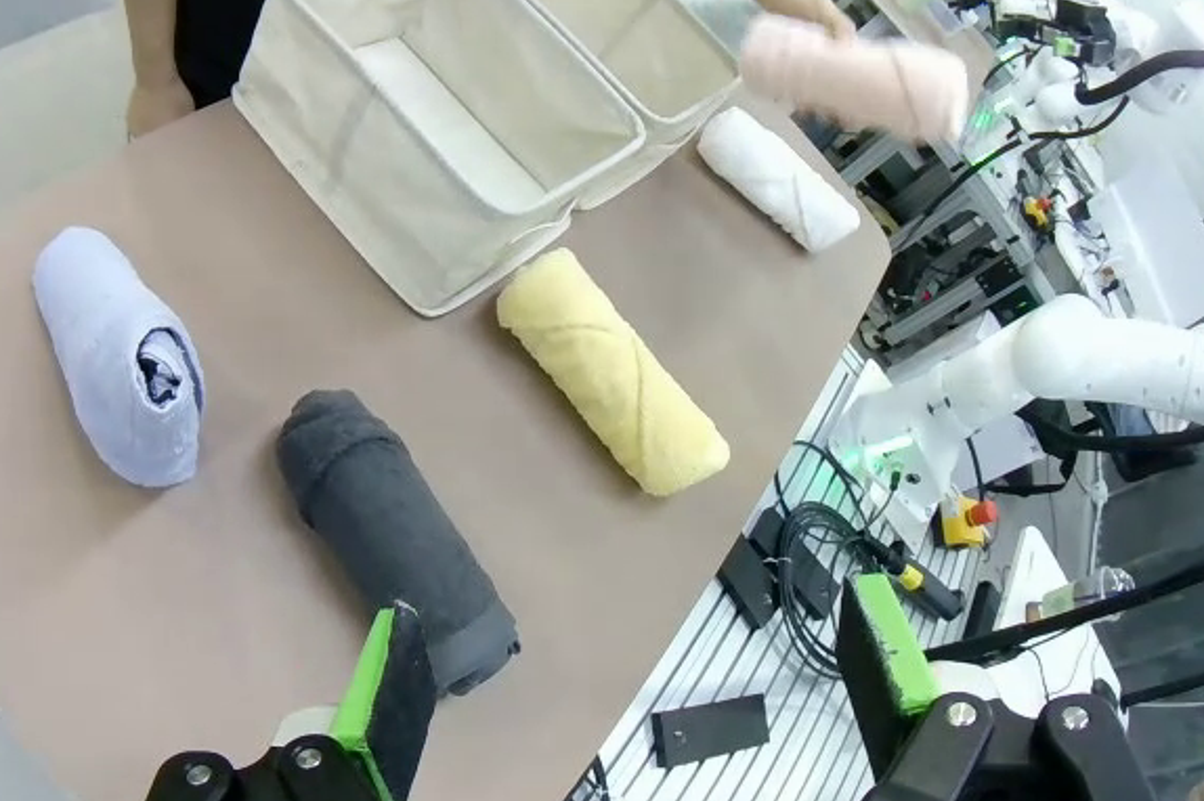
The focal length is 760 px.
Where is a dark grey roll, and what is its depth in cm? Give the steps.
Pixel: (361, 493)
Edge pixels: (300, 401), (485, 678)
Size in pixels = sqrt((485 - 300)^2 + (678 - 401)^2) = 333 px
Real size: about 20.7 cm
Depth = focal length * real size / size in pixels = 760 * 20.7 / 333 = 47.2 cm
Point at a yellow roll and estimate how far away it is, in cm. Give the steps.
Pixel: (647, 420)
Edge pixels: (521, 271), (696, 480)
Size in pixels = sqrt((696 - 521)^2 + (480 - 271)^2) = 273 px
Real size: about 21.5 cm
Depth = focal length * real size / size in pixels = 760 * 21.5 / 273 = 59.9 cm
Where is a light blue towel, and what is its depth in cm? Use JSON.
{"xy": [124, 351], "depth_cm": 29.4}
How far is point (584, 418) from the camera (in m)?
0.63
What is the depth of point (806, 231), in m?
0.89
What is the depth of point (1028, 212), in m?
1.91
